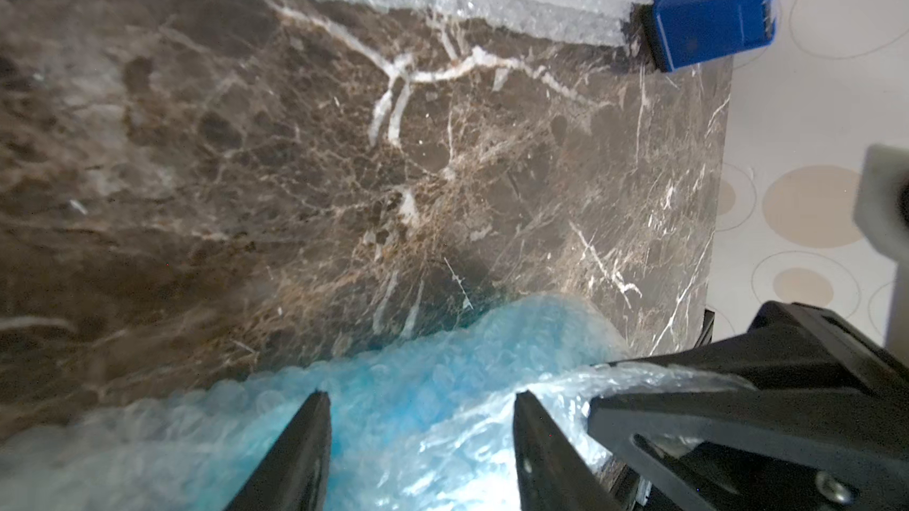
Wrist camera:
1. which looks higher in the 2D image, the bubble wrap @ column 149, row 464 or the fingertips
The fingertips are higher in the 2D image.
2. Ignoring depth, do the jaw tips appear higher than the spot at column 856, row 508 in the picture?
Yes.
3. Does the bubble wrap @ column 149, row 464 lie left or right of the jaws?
Measured against the claw, the bubble wrap @ column 149, row 464 lies left.
